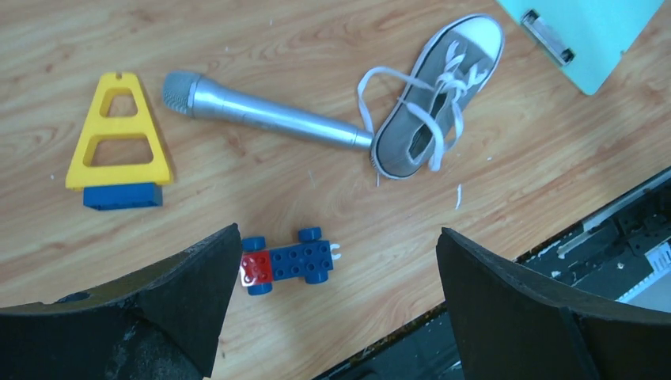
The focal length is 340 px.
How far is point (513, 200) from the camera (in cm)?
47.0
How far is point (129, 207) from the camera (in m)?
0.36
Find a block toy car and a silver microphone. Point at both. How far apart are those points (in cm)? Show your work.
Block toy car: pixel (301, 260), depth ≈ 35.7 cm
Silver microphone: pixel (196, 96), depth ≈ 35.2 cm
Difference across the image ≈ 20.2 cm
Depth difference = 35.7 − 35.2 = 0.5 cm
Distance = √(difference across the image² + depth difference²) = √(20.2² + 0.5²) = 20.2 cm
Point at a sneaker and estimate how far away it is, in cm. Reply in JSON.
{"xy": [460, 55], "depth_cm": 41.6}
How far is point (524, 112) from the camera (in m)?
0.49
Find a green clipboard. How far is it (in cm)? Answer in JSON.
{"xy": [585, 31], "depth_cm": 51.9}
